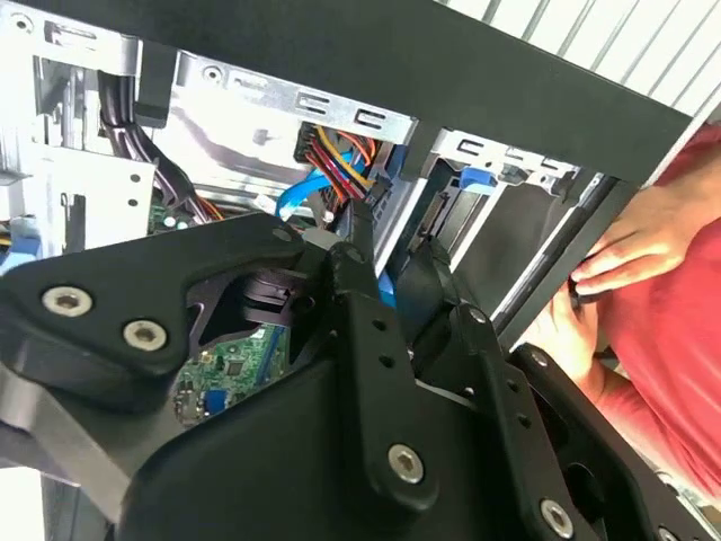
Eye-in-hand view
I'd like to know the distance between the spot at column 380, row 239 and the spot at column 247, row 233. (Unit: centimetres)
About 14.1 centimetres.
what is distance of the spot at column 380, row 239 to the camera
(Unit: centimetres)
24.4 centimetres.
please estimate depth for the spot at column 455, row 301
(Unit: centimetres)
I'd estimate 13.7 centimetres.
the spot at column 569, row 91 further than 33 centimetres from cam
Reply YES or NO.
NO
